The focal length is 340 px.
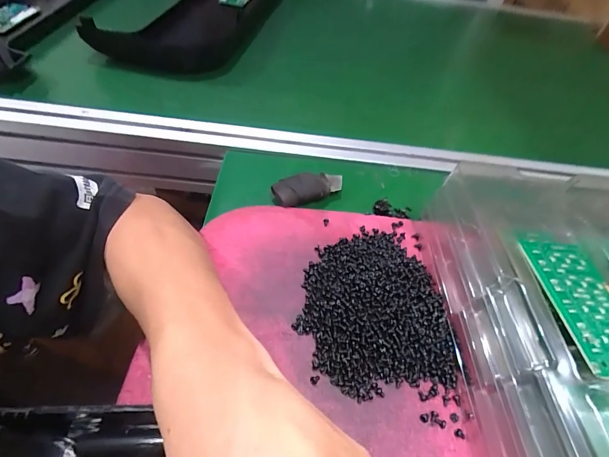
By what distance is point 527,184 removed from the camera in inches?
11.24

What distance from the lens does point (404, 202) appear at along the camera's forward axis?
1.152 ft

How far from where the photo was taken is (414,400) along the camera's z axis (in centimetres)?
22.9

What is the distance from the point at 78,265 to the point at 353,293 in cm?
20.7

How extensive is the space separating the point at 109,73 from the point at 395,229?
45.5 centimetres

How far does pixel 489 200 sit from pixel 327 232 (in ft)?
0.47

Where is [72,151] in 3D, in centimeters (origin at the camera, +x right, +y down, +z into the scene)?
(-27.7, -9.2, 40.9)

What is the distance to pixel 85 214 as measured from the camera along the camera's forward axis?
0.26 metres

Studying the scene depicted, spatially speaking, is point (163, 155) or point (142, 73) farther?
point (142, 73)

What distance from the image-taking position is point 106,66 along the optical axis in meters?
0.48

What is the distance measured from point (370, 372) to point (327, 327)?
0.04 meters

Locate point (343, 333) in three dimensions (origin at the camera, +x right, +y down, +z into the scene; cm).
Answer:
(2.8, 7.4, 24.1)

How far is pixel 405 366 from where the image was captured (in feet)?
0.77

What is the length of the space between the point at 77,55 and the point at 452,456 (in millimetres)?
621

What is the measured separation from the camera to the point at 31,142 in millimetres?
398

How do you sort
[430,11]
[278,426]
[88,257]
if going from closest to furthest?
[278,426] → [88,257] → [430,11]

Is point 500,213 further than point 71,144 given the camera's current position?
No

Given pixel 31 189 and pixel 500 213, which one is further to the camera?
pixel 500 213

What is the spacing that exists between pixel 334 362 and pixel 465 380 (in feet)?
0.31

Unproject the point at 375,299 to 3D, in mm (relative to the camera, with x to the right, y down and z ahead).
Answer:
(53, 52, 252)

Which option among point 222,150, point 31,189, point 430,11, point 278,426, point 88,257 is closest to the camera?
point 278,426

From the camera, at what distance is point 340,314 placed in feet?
0.81

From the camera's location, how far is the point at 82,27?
0.45m
